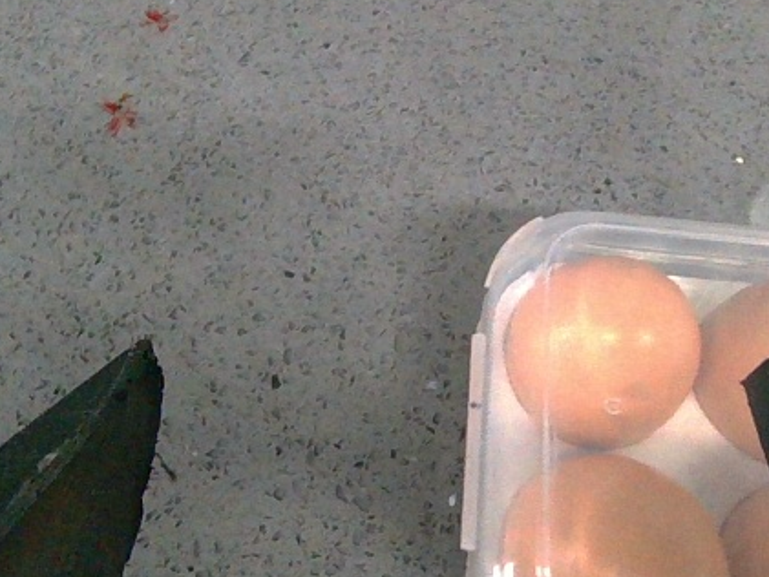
The egg near (601, 333) is approximately 3.8 cm in width.
A string stretched from the egg near (601, 333) to the box near (545, 245) would measure 2.2 cm.
The distance from the camera to the box near (545, 245) is 15.7 cm.
